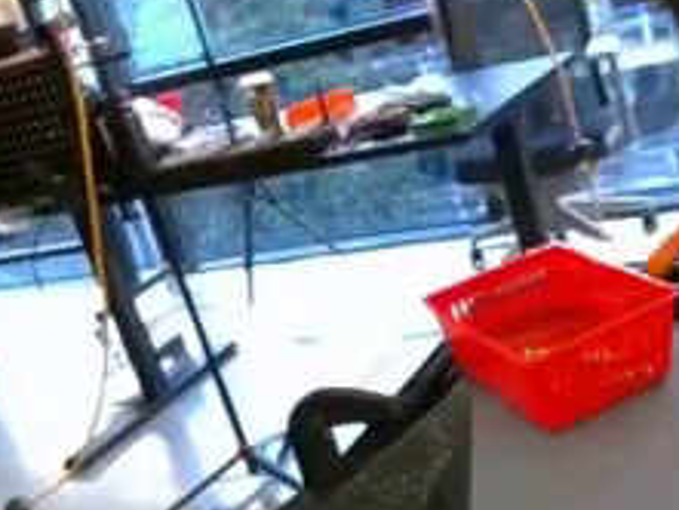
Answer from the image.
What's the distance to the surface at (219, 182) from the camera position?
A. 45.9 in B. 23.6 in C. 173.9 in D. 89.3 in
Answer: D. 89.3 in
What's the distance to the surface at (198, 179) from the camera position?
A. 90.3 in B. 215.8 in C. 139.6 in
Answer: A. 90.3 in
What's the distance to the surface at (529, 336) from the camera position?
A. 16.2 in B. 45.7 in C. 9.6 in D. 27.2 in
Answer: D. 27.2 in
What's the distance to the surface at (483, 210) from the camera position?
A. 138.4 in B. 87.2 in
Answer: A. 138.4 in
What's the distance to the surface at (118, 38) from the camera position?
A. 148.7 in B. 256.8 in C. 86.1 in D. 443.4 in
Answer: A. 148.7 in
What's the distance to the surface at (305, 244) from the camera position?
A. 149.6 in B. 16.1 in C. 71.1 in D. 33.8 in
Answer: A. 149.6 in
